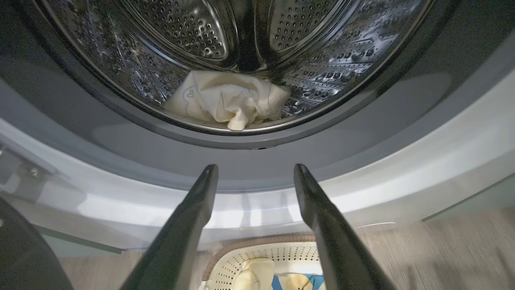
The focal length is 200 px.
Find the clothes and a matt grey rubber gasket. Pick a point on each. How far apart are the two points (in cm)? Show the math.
Clothes: at (227, 102), depth: about 26.2 cm
Matt grey rubber gasket: at (60, 105), depth: about 13.8 cm
Offset in the image plane: about 10.8 cm
Depth offset = 26.2 - 13.8 = 12.4 cm
Total distance = sqrt(offset in the image plane^2 + depth offset^2) = sqrt(10.8^2 + 12.4^2) = 16.4 cm
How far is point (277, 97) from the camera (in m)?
0.299
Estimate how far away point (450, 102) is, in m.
0.126
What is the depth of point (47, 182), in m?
0.187
